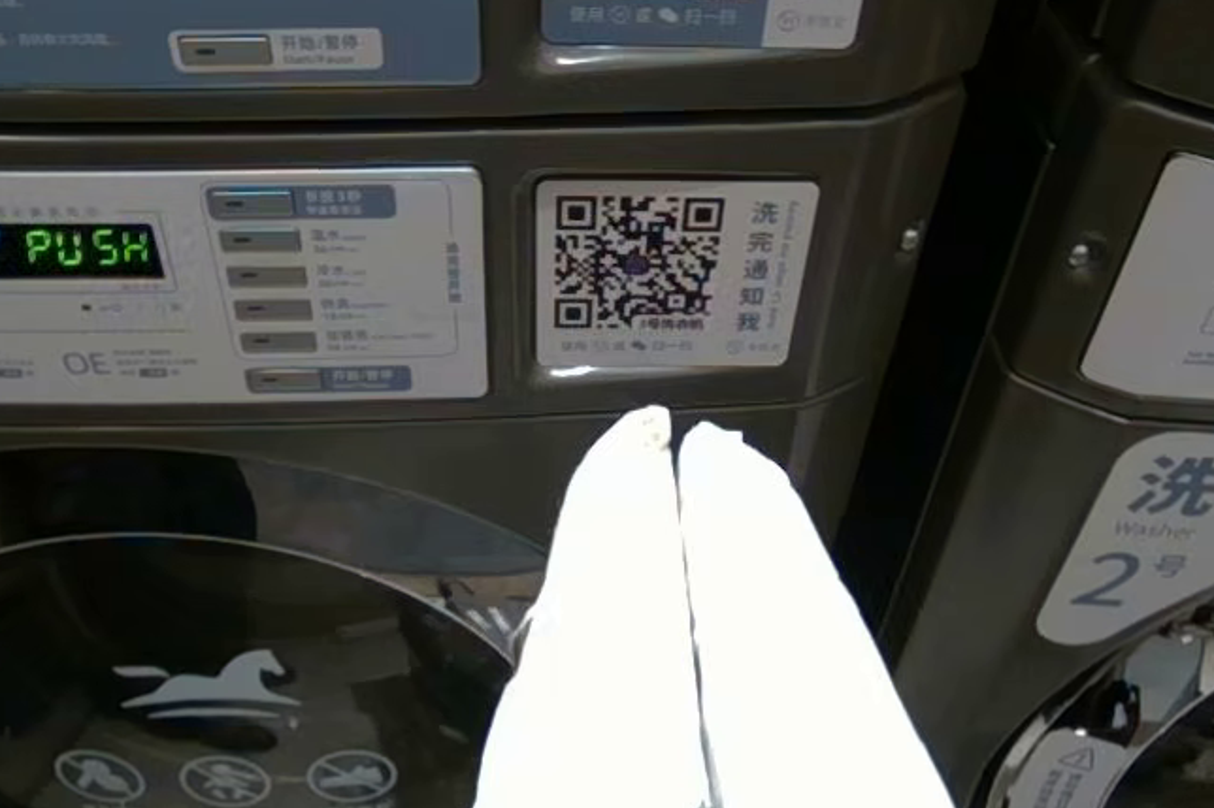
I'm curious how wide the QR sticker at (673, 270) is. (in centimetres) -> 10.2
